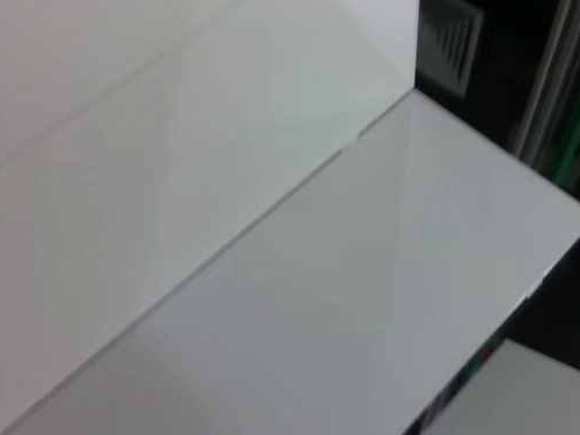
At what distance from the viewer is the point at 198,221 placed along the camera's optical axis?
1.01 meters

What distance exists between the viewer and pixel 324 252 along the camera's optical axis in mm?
1094

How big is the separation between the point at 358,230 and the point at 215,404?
1.170ft

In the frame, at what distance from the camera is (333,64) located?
3.536 ft

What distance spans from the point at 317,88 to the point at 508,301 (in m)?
0.44

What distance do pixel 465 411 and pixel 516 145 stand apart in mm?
2210

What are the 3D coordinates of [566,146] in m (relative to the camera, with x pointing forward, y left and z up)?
(3.254, -1.271, 0.327)

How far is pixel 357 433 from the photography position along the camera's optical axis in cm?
94.3

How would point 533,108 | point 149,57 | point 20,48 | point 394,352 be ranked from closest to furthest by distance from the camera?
1. point 20,48
2. point 149,57
3. point 394,352
4. point 533,108

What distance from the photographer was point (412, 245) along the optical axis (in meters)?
1.11

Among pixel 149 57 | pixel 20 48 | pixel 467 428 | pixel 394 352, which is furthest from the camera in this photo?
pixel 467 428

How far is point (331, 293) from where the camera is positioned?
1.06 metres

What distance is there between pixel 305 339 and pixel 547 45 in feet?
7.27

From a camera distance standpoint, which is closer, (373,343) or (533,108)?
(373,343)

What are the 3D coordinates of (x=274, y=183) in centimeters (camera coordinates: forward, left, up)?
(111.8, 2.4, 5.4)

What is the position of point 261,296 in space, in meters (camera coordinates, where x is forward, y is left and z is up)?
(1.044, 0.043, -0.118)

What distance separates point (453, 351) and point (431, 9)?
2.60 m

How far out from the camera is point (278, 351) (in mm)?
998

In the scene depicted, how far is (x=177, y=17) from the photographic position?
79.2cm

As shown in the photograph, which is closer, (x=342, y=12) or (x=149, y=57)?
(x=149, y=57)

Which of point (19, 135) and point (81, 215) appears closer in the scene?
point (19, 135)

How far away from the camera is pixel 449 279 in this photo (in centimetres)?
108.4

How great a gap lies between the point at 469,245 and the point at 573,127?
2.29 meters
